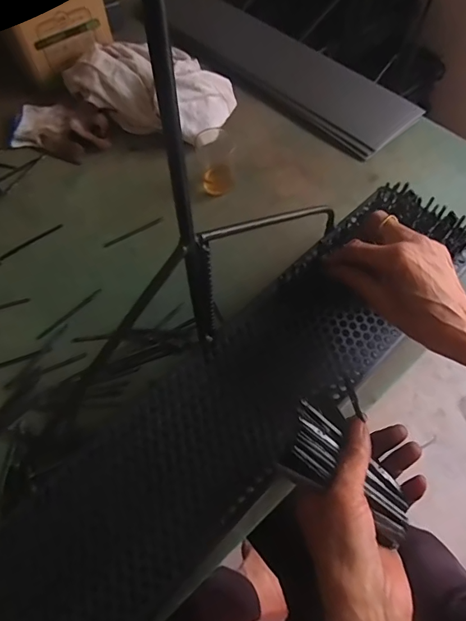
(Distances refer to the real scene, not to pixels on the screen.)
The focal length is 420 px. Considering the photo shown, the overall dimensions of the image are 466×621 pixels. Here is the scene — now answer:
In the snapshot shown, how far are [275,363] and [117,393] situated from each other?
196 millimetres

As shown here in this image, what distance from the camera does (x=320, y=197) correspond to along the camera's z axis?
0.645 m

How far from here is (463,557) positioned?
957mm

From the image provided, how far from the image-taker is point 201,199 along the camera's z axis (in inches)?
25.57

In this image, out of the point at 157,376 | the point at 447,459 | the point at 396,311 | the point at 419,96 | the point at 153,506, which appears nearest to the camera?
the point at 396,311

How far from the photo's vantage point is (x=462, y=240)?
461 mm

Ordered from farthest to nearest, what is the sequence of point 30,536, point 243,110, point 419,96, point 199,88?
point 419,96 > point 243,110 > point 199,88 > point 30,536

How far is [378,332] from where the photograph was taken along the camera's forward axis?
43.9 centimetres

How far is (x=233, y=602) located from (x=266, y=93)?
853 millimetres

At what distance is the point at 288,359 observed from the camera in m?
0.428

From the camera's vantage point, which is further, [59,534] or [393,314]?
[59,534]

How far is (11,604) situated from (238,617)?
418 millimetres

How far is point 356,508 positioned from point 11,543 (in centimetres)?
32.6

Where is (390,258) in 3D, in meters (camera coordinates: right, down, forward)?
(0.125, -0.041, 0.337)

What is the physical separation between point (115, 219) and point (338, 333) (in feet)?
1.246

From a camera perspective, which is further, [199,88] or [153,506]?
[199,88]

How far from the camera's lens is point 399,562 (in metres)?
0.287

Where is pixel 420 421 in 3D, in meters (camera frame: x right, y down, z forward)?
(0.470, 0.280, 1.064)

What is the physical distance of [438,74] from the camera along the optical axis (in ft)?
4.206

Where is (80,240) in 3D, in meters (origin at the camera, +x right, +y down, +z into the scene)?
(-0.221, -0.101, 0.612)

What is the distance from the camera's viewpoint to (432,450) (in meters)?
1.045

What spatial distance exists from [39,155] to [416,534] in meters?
0.754

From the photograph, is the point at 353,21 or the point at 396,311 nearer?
the point at 396,311
